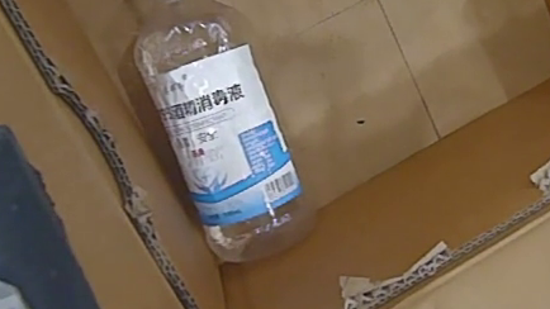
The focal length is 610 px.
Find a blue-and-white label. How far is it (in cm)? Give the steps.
Position in the image: (214, 107)
Edge pixels: (198, 61), (255, 217)
Apparent size = sqrt((255 - 198)^2 + (217 - 61)^2) = 166 px
Physical size ≈ 9.1 cm
Distance = focal length * physical size / apparent size = 610 * 9.1 / 166 = 33.4 cm
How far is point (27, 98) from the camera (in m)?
0.198
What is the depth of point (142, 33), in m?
0.336
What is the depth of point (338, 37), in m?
0.406
